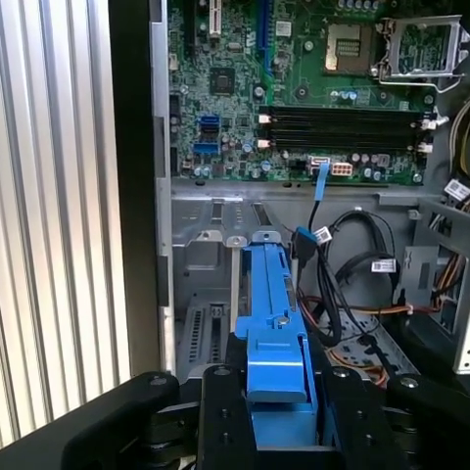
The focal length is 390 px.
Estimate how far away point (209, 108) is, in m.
0.34
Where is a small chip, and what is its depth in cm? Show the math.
Position in the image: (221, 75)
Edges: (222, 68), (222, 94)
Size in the image = 94 − 68 = 26 px
Physical size ≈ 2.2 cm
Depth = focal length × physical size ÷ size in the image = 390 × 2.2 ÷ 26 = 33.0 cm
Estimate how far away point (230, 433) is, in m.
0.08
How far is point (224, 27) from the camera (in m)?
0.33
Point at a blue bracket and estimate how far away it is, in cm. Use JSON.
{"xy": [280, 376], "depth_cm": 11.7}
